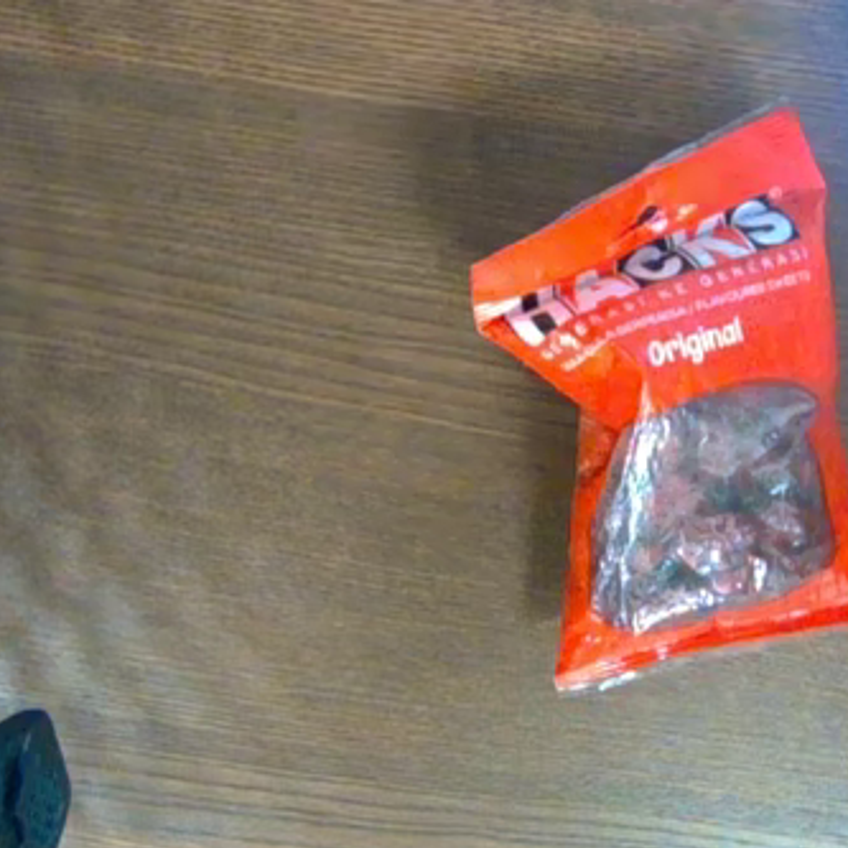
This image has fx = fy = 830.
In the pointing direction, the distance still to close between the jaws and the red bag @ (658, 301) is 15.0 centimetres.
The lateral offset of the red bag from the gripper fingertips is 5.0 centimetres right.
